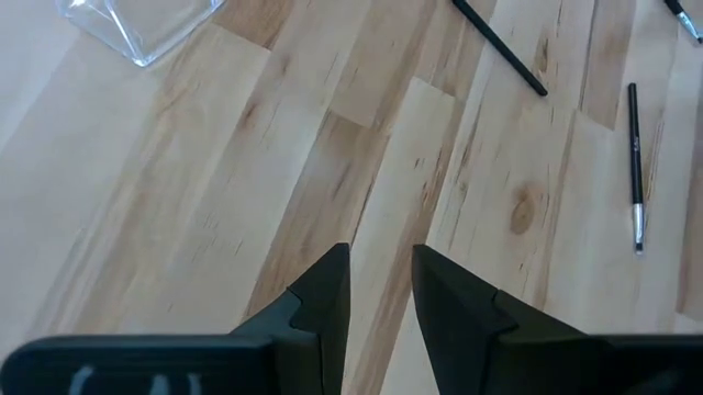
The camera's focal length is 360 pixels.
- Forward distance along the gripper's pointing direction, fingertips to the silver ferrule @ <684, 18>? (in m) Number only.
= 0.279
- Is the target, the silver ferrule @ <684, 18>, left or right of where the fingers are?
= right
